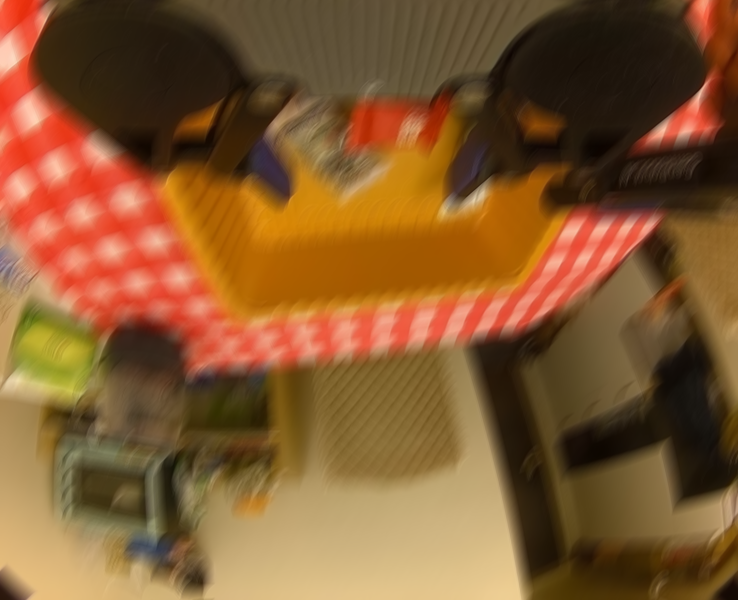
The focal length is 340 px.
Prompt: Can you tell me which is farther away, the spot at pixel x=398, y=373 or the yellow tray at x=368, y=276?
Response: spot at pixel x=398, y=373

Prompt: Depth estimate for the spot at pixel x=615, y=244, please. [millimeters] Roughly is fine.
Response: 394

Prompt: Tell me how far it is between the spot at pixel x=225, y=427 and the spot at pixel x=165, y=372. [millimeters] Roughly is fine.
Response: 951

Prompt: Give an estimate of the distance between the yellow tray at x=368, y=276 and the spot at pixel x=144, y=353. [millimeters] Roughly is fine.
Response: 290

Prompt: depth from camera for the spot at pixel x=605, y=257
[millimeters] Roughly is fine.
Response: 414

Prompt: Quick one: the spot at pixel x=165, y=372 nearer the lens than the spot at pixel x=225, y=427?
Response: Yes

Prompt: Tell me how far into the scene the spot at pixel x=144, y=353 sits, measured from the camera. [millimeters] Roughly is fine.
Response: 345

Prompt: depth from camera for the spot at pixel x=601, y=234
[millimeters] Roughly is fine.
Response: 370

